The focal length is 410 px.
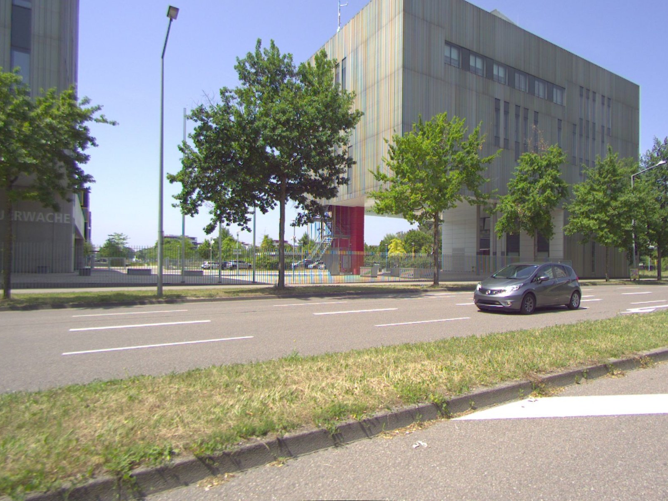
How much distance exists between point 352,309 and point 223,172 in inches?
354

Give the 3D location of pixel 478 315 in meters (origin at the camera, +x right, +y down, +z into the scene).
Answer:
(3.79, 1.63, 10.63)

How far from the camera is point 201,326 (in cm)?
896

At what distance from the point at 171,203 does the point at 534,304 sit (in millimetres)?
15490

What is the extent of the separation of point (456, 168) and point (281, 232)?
1493 centimetres

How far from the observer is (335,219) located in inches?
1845

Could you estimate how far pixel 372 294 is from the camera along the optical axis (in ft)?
56.5

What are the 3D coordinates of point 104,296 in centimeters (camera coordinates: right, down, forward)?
(-828, 160, 1512)

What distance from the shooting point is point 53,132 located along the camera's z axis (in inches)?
583

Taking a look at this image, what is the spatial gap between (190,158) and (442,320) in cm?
1325

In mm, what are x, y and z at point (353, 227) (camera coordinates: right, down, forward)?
(2098, -2322, 43623)

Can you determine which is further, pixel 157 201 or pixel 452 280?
pixel 452 280

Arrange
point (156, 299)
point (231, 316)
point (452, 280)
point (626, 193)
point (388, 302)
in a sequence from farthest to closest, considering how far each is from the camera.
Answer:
1. point (626, 193)
2. point (452, 280)
3. point (156, 299)
4. point (388, 302)
5. point (231, 316)

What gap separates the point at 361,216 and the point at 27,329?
3683cm

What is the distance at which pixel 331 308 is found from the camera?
39.9 feet

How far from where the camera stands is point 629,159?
41422mm

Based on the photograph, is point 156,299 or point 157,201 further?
point 157,201

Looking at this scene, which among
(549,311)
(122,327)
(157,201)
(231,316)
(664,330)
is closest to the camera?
(664,330)

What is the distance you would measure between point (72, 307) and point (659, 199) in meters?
48.1

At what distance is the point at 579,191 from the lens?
34.4m

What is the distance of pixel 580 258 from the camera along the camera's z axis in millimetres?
44701

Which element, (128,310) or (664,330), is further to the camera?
(128,310)

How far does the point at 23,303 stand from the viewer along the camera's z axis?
13.6 metres
